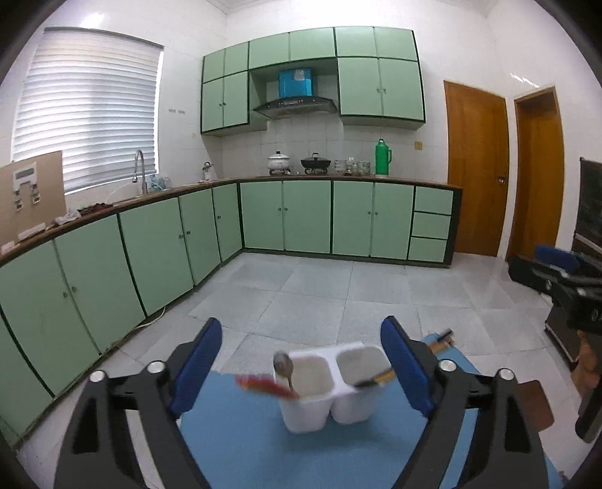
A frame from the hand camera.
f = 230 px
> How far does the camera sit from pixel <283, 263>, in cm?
214
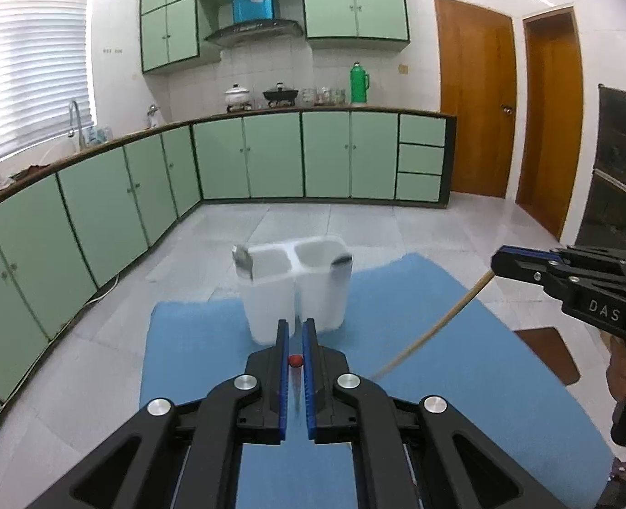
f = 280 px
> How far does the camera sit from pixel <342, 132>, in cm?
193
